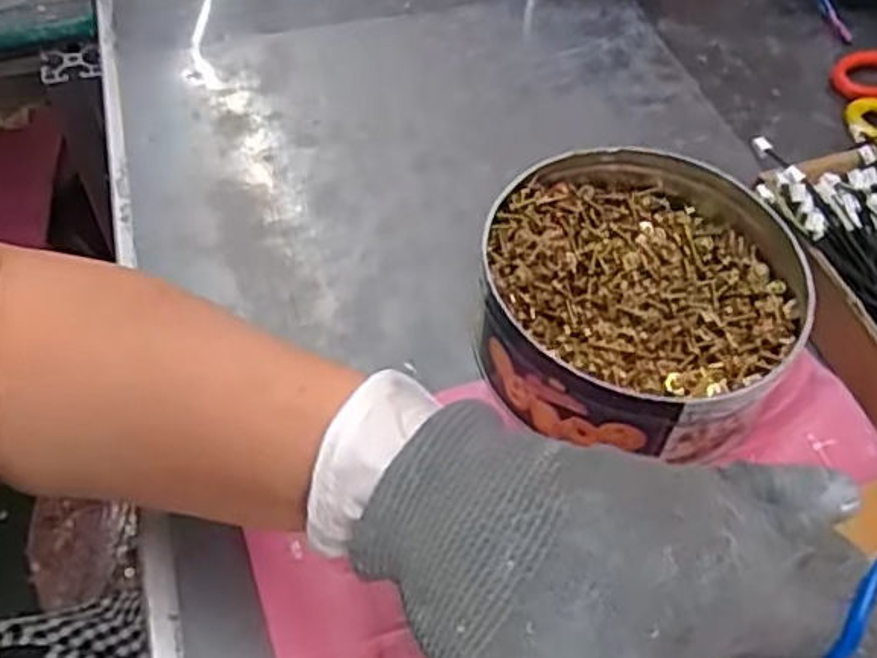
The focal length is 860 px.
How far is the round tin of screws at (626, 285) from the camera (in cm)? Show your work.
Opposite edges: (483, 302), (816, 302)
True size ~ 16.1 cm
Apparent size = 816 - 483 = 333 px
Distance = focal length * true size / apparent size = 860 * 16.1 / 333 = 41.6 cm
